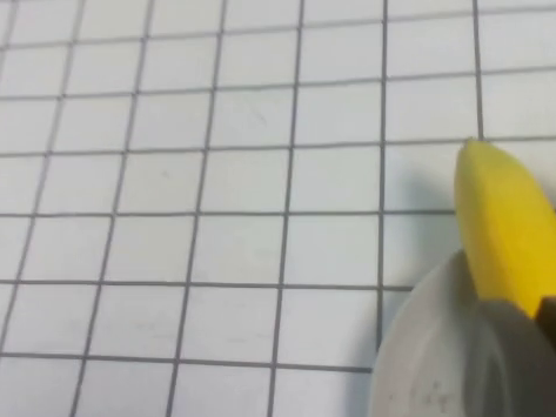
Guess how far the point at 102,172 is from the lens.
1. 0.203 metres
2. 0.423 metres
2

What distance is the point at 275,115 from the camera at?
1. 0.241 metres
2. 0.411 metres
2

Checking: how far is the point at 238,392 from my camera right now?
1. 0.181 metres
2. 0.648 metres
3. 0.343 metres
3

